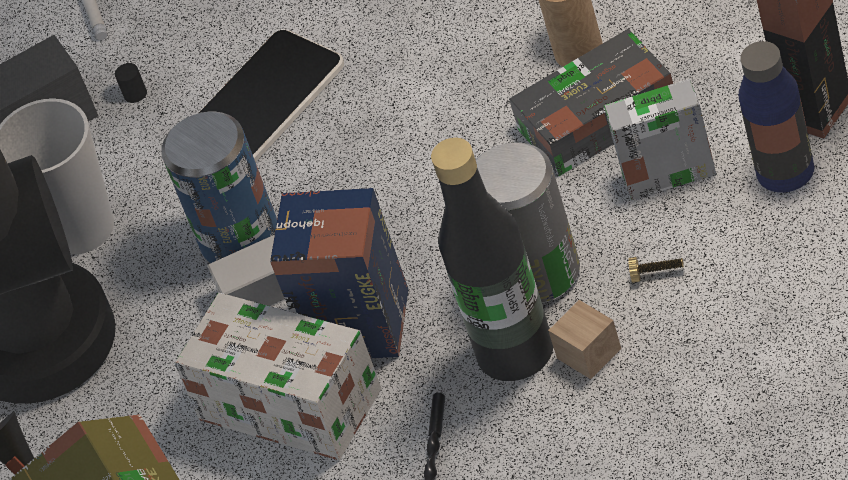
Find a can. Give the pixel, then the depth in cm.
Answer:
(218, 184), 285.6 cm

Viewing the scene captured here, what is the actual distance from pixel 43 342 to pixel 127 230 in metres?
0.151

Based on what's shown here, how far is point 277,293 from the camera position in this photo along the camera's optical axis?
2.897m

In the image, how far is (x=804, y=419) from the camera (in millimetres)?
2723

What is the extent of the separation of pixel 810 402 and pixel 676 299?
148 mm

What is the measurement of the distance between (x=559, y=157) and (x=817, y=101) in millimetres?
208

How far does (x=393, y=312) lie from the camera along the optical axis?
283.3cm

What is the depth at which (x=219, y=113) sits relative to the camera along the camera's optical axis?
2.878 m

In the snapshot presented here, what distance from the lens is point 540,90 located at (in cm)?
293.3

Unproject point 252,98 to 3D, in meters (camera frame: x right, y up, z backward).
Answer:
(-0.140, 0.116, -3.040)

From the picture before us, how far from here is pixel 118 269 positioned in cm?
296.3

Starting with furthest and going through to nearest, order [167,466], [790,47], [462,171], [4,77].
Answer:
[4,77] → [790,47] → [462,171] → [167,466]

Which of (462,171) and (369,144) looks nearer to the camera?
(462,171)

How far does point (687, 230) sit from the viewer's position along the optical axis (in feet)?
9.388

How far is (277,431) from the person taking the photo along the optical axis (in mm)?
2800

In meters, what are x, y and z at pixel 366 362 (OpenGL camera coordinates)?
(-0.043, -0.092, -2.794)

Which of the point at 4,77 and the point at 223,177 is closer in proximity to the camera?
the point at 223,177

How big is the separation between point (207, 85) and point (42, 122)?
0.577 ft
